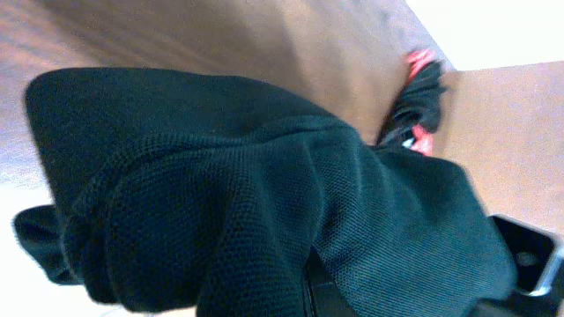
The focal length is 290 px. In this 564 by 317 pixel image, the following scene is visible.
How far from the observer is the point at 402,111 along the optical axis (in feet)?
1.800

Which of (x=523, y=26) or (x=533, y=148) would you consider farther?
(x=533, y=148)

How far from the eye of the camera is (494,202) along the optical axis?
0.732m

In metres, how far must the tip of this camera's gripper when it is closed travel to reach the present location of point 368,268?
0.035

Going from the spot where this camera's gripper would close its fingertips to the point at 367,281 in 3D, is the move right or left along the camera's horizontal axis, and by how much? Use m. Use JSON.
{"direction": "right", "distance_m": 0.032}

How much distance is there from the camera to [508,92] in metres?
0.757

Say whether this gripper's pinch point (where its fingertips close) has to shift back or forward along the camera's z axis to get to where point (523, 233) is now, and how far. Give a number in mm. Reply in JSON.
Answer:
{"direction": "forward", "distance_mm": 91}

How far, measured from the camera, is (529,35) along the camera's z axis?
65.1cm

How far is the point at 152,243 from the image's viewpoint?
73mm

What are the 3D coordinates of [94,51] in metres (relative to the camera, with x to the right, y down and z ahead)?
(-0.149, -0.085, 0.223)

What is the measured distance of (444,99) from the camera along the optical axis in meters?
0.807

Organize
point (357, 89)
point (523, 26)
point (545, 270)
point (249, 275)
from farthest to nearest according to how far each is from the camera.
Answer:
point (523, 26)
point (357, 89)
point (545, 270)
point (249, 275)

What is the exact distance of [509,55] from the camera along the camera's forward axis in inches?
28.82

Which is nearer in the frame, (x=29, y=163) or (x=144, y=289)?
(x=144, y=289)

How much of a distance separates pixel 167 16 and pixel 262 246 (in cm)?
26.1

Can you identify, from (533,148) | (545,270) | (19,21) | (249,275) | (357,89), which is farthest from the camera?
(533,148)

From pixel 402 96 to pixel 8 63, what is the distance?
1.894 feet

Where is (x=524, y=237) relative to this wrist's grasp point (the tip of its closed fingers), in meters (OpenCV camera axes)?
(0.159, 0.018, 0.090)

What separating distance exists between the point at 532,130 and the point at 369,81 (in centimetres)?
51.6

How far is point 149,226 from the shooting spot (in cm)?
7.5

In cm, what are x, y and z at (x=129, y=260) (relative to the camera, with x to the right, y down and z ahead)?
(-3.9, 2.5, 7.1)

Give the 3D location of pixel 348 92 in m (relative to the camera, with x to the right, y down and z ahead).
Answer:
(0.104, -0.108, 0.465)

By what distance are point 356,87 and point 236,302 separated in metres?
0.462

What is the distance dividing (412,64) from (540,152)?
40.3 centimetres

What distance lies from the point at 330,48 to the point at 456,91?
621mm

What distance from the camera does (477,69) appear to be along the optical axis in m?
0.817
